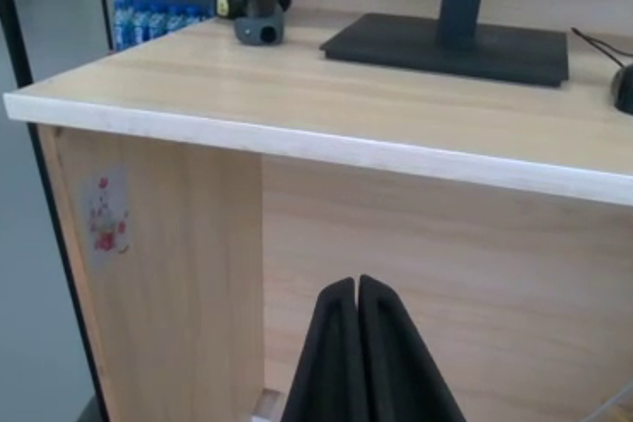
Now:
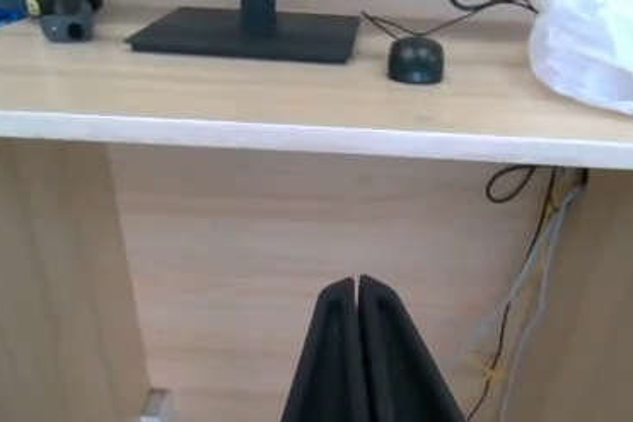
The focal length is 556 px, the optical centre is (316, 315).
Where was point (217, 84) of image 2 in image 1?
[430, 104]
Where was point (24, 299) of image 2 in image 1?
[175, 297]
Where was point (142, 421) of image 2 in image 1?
[253, 420]
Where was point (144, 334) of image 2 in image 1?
[267, 335]
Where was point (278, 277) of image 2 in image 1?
[415, 297]
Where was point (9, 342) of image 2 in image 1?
[157, 338]
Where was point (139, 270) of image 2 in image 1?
[273, 272]
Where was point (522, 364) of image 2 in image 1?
out of view
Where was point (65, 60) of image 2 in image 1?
[264, 65]
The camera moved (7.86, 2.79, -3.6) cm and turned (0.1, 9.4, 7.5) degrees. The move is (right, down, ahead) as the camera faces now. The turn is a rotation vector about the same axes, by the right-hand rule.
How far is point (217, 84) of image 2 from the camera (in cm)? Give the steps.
Match in image 1: (430, 104)
Lens distortion: small
Without the rotation = (430, 104) rotated by (-0.1, -9.4, -7.5) degrees = (310, 101)
Parallax in x = 310 − 217 = 93 px
Pixels from centre = 310 − 316 = -6 px
Depth = (focal length × move right − pixels from centre × move ahead) ÷ parallax = (556 × 7.86 − (-6) × (-3.6)) ÷ 93 = (4370.16 − 21.6) ÷ 93 = 4348.56 ÷ 93 = 46.8 cm
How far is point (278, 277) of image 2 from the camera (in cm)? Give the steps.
Match in image 1: (415, 297)
Lens distortion: small
Without the rotation = (415, 297) rotated by (-0.1, -9.4, -7.5) degrees = (320, 292)
Parallax in x = 320 − 278 = 42 px
Pixels from centre = 320 − 316 = 4 px
Depth = (focal length × move right − pixels from centre × move ahead) ÷ parallax = (556 × 7.86 − 4 × (-3.6)) ÷ 42 = (4370.16 − (-14.4)) ÷ 42 = 4384.56 ÷ 42 = 104.4 cm
